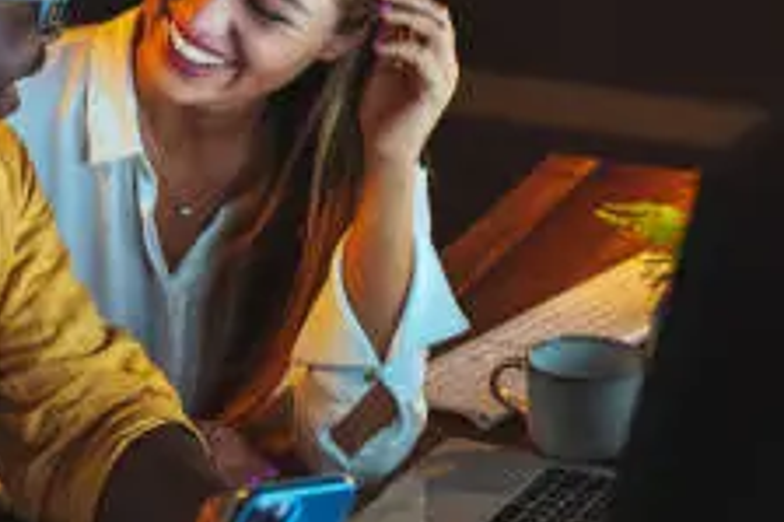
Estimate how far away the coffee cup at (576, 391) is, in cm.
200.1
